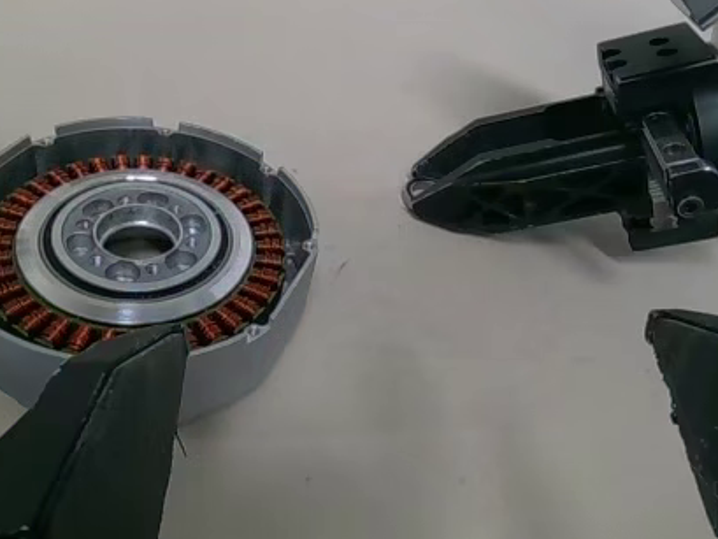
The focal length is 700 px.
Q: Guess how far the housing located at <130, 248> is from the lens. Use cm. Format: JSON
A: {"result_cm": 17.1}
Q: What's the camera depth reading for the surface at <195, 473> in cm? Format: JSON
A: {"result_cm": 15.4}
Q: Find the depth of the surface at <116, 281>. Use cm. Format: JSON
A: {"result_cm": 15.2}
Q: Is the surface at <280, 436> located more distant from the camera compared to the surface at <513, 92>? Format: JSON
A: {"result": false}
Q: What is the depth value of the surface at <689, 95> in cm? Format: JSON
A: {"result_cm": 19.6}
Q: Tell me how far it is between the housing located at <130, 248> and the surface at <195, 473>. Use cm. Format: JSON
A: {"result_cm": 5.7}
